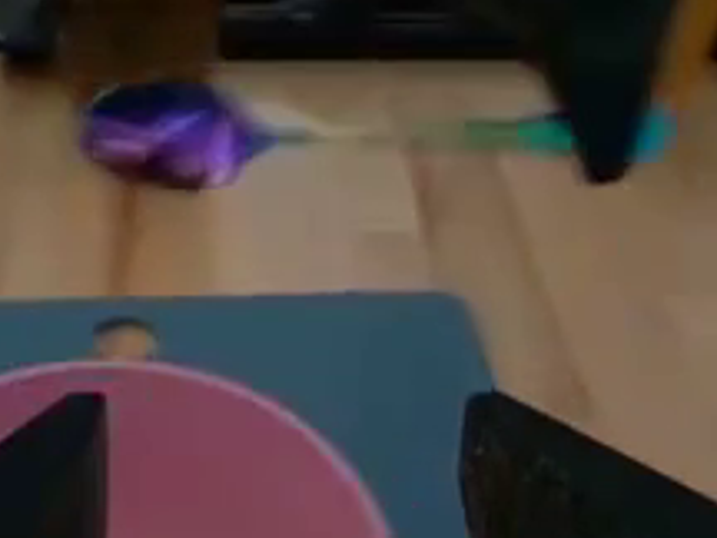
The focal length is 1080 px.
does the spot at (688, 78) sit further than 1000 millimeters away from the lens
No
How far into the scene is the spot at (615, 443), counting from the camera?
411 millimeters
Can you tell how far the spot at (356, 94) is from the camera?
606 millimeters
is the spot at (655, 260) more distant from the lens than the spot at (675, 426)
Yes
